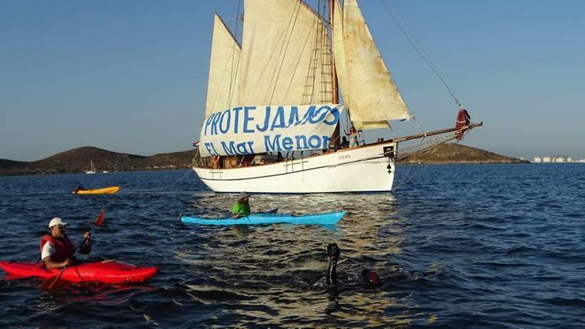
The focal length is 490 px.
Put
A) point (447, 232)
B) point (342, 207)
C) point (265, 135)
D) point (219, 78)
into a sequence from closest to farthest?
point (447, 232) < point (342, 207) < point (265, 135) < point (219, 78)

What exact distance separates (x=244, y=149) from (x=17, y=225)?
2204cm

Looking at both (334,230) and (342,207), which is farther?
(342,207)

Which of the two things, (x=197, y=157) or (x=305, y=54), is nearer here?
(x=305, y=54)

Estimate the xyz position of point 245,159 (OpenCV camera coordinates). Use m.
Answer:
(-4.73, -0.47, 49.91)

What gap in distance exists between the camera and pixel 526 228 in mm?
22922

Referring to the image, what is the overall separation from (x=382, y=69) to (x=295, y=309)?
28869 millimetres

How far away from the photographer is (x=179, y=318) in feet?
36.6

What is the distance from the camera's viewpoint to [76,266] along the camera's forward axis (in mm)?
13727

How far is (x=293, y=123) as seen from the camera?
1690 inches

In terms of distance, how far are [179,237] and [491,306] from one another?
14.3m

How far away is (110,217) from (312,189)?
1613cm

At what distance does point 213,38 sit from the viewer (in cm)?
5569

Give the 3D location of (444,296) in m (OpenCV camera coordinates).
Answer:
(3.74, 3.26, 12.16)

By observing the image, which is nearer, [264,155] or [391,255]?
[391,255]

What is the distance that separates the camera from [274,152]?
147 feet

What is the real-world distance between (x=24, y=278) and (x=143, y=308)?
5165 millimetres

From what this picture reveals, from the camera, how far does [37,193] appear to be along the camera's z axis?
6144 centimetres

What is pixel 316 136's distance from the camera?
41.8 m

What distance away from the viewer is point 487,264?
1548 centimetres

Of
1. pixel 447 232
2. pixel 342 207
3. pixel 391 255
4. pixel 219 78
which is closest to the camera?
pixel 391 255

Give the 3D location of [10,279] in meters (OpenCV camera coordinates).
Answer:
(-8.30, 3.39, 14.56)

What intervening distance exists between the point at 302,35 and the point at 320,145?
34.0ft
